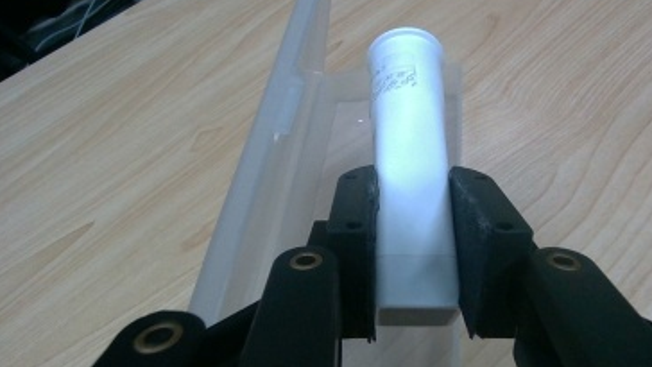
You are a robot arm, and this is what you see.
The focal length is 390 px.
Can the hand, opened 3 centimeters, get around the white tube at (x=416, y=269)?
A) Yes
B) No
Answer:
A) Yes
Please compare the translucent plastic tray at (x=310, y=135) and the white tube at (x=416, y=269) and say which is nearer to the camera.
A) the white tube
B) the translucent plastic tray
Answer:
A) the white tube
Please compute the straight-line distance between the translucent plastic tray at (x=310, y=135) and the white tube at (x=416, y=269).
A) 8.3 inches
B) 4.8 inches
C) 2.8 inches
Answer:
B) 4.8 inches
